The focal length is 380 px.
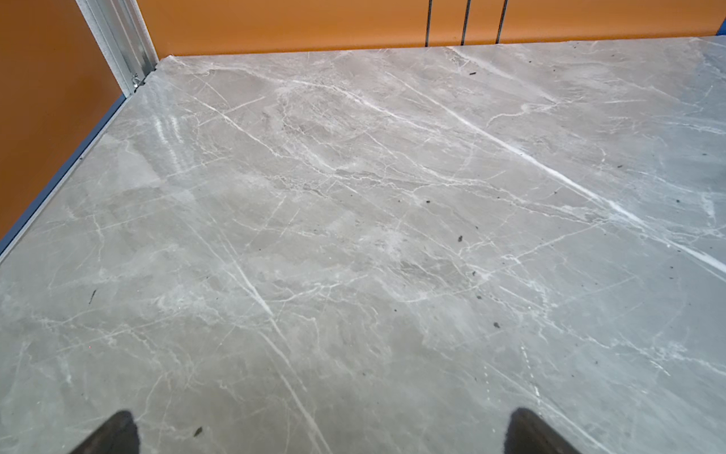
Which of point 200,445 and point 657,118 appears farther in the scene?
point 657,118

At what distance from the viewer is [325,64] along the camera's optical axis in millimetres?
384

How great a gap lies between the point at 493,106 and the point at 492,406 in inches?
8.99

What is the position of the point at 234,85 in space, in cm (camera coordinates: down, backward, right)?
(-13.2, -36.6, -13.0)

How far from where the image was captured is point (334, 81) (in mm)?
361

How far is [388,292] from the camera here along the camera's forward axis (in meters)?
0.21

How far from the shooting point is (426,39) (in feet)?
1.39

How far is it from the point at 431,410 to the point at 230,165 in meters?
0.21

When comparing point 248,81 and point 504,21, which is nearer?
point 248,81

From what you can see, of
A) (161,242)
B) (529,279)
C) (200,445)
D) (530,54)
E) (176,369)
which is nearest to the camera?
(200,445)

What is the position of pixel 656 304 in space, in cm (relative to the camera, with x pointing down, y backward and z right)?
(3.5, -20.7, 14.4)

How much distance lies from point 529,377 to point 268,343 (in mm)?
125

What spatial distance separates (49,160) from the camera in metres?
0.33

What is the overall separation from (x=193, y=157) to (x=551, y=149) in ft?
0.89

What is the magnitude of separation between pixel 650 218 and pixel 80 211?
1.243ft

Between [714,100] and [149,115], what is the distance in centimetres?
47.0

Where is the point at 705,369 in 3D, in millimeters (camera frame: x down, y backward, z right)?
(58, -186, 150)

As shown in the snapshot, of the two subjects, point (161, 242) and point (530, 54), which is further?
point (530, 54)

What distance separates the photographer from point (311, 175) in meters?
0.28

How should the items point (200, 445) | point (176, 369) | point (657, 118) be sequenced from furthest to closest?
point (657, 118) → point (176, 369) → point (200, 445)

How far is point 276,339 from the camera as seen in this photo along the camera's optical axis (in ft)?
0.65

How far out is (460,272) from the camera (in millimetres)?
220

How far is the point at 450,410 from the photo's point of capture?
0.575 ft
